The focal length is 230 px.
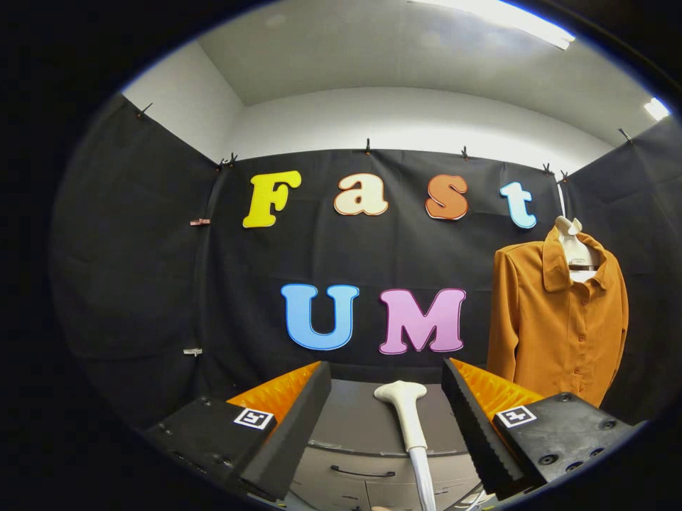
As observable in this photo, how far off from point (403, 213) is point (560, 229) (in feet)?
2.242

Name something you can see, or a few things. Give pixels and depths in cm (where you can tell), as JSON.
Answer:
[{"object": "white hanger", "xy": [573, 245]}, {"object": "grey cabinet", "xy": [361, 454]}, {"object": "shirt", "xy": [553, 326], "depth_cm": 29.6}]

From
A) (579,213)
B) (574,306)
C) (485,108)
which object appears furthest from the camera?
(485,108)

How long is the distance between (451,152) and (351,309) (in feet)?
3.557

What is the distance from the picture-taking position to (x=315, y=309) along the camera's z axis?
0.941 m

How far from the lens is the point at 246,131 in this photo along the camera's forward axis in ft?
4.370

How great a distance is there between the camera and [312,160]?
111.2 cm

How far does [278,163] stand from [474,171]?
1.032m

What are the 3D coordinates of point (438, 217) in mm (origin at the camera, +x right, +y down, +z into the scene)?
(430, -201, 963)

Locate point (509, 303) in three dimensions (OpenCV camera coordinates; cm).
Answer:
(32.6, 10.8, 36.0)

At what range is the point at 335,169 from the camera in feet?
3.546

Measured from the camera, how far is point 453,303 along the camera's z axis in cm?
84.1

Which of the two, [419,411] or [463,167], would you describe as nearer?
[419,411]

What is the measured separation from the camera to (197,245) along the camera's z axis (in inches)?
40.70

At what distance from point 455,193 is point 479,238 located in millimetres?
277

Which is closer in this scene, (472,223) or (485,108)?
(472,223)

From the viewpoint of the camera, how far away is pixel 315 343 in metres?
0.910

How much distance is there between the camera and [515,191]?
93.5cm
